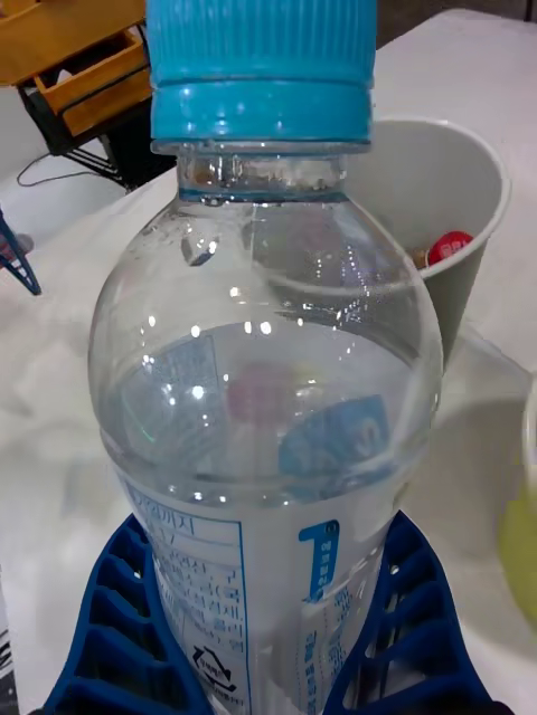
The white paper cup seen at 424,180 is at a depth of 15.7 inches.
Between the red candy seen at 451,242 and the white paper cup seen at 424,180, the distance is 3.9 inches.
